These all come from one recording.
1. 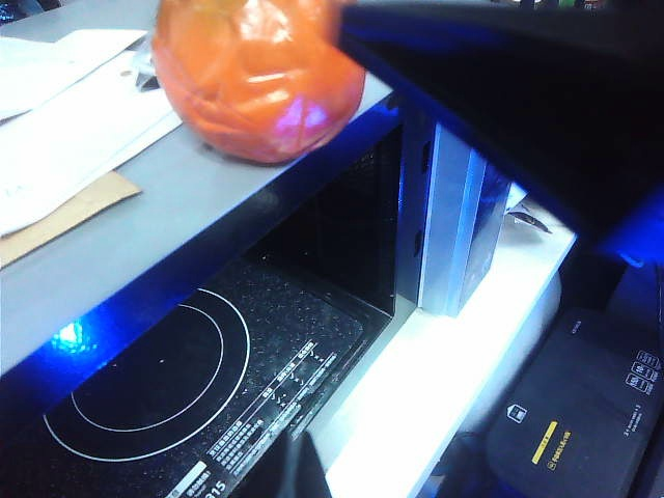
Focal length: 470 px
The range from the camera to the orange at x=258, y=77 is 15 cm.
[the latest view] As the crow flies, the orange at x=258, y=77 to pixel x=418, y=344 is 32 cm.
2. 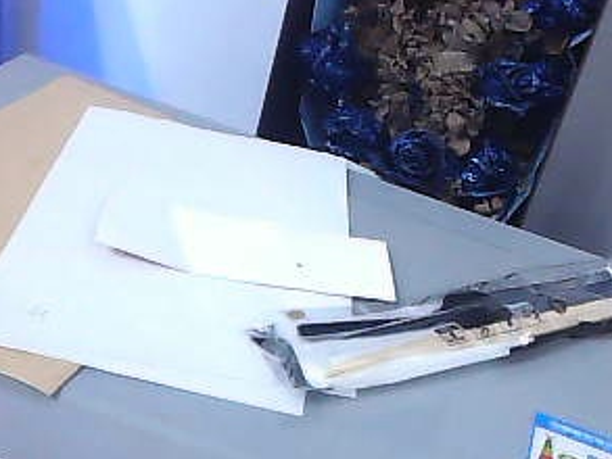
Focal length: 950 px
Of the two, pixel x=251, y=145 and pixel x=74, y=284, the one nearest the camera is pixel x=74, y=284.
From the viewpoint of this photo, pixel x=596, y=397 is 44 cm away.
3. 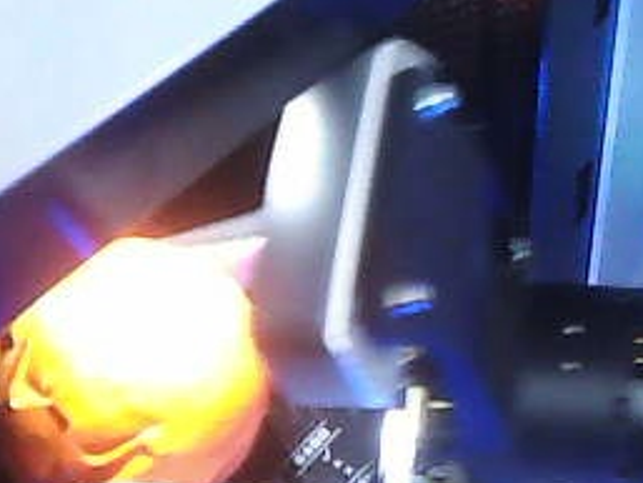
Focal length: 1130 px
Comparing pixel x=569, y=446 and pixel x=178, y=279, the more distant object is pixel x=178, y=279.
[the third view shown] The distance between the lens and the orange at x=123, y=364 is 30 cm.
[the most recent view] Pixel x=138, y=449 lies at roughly 29 cm from the camera.
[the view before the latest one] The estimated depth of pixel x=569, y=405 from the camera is 43 cm.
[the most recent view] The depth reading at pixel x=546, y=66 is 32 cm.
